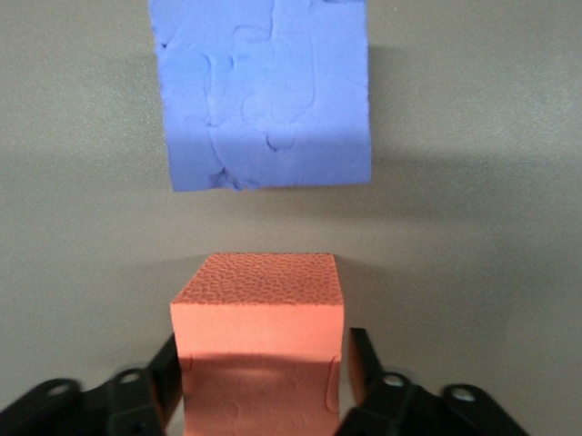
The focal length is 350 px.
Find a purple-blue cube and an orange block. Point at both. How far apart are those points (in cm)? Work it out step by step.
Purple-blue cube: at (264, 92), depth ≈ 10.2 cm
Orange block: at (259, 337), depth ≈ 12.1 cm
Difference across the image ≈ 7.7 cm
Depth difference = 12.1 - 10.2 = 1.9 cm
Total distance = √(difference across the image² + depth difference²) = √(7.7² + 1.9²) = 7.9 cm
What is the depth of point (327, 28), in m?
0.099
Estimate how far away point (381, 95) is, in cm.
15.7
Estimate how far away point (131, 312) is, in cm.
18.2
